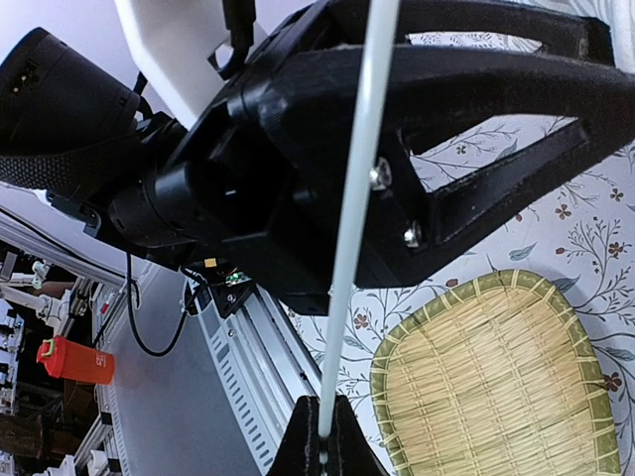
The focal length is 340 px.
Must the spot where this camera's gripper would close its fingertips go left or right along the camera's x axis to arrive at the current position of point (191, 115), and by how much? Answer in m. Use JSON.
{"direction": "left", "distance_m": 0.033}

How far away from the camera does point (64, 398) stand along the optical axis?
2171 mm

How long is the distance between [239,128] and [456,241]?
5.8cm

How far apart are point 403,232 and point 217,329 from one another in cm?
42.1

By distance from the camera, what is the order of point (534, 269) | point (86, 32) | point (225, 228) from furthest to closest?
point (86, 32) → point (534, 269) → point (225, 228)

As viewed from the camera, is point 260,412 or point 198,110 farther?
point 260,412

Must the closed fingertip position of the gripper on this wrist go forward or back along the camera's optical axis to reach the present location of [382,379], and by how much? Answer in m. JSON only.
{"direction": "forward", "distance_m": 0.157}

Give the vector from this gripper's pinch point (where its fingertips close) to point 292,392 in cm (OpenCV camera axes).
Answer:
(-3.0, 11.4, 24.0)

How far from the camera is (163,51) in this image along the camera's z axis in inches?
2.68

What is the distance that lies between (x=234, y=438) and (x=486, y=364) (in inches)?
11.75

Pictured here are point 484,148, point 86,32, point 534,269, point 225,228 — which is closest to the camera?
point 225,228

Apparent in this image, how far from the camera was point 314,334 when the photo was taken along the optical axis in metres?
0.348

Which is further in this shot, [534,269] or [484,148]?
[484,148]

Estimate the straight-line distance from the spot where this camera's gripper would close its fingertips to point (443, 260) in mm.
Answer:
56

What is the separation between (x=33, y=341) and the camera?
2.228 meters

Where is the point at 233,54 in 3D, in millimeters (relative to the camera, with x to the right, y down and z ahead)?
(-24, -52, 85)

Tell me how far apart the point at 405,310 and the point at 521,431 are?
0.490ft

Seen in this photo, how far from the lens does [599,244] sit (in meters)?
0.209

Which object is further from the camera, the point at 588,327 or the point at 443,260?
the point at 588,327

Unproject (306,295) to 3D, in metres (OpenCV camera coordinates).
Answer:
(-0.003, 0.016, 0.090)

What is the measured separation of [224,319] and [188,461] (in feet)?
0.718

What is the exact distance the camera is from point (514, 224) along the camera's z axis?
0.866 feet

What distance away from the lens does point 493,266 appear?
26.3cm

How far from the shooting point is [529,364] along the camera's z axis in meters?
0.203

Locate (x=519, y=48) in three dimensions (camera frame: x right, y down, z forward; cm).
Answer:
(24.7, -23.2, 32.3)

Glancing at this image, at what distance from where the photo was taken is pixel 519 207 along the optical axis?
0.072 metres

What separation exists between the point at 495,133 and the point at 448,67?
1.029 ft
